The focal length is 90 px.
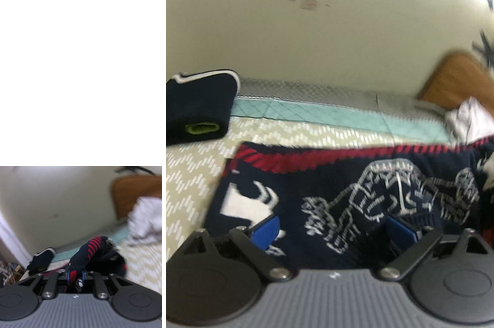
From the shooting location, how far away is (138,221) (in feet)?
0.74

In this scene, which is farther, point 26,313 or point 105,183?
point 105,183

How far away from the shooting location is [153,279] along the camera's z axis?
0.12 m

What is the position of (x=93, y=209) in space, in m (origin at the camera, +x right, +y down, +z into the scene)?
(0.055, -0.156, 0.371)

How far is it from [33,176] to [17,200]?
233 mm

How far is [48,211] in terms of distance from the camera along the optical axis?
0.46 meters

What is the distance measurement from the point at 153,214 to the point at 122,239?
13.5cm

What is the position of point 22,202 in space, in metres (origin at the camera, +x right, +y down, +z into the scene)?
(-0.373, -0.295, 0.470)

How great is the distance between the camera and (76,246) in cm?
48.4

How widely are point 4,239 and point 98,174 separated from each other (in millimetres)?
885

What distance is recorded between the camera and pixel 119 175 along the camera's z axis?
0.24m

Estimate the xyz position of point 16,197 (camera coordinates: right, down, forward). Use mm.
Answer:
(-429, -342, 460)

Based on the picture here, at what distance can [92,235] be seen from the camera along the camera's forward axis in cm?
44.9

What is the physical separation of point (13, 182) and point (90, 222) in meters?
0.58

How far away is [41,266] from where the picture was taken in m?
0.42

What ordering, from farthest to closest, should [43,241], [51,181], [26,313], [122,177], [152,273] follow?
[43,241], [51,181], [122,177], [152,273], [26,313]

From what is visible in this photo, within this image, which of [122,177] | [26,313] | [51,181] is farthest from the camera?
[51,181]

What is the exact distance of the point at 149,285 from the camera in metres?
0.12

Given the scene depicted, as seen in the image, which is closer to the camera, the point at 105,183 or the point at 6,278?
the point at 105,183

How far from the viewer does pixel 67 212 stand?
424 mm

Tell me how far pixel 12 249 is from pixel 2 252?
283 millimetres

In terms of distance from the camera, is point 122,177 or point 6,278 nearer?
point 122,177

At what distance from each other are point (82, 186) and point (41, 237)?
42.5 cm
